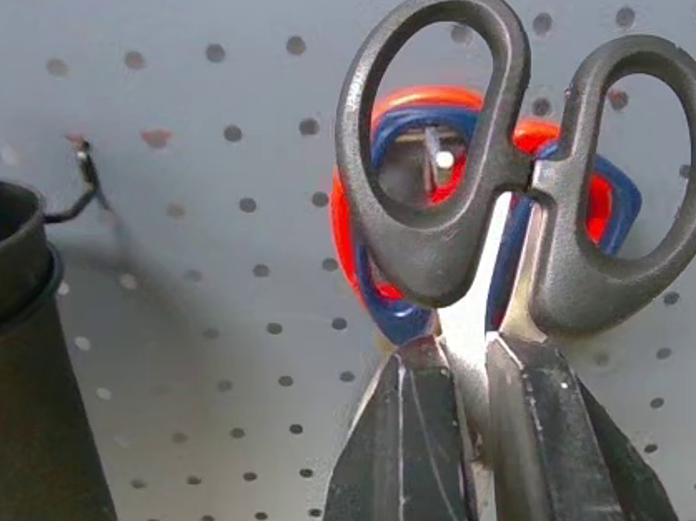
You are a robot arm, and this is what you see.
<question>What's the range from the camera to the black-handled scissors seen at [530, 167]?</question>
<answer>Somewhere near 0.099 m.</answer>
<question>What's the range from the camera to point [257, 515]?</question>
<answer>Somewhere near 0.290 m.</answer>
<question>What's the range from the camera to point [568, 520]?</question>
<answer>Somewhere near 0.061 m.</answer>
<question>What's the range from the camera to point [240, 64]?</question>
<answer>Somewhere near 0.198 m.</answer>
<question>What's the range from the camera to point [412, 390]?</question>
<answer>Somewhere near 0.083 m.</answer>
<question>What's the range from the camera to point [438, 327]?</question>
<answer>Somewhere near 0.108 m.</answer>
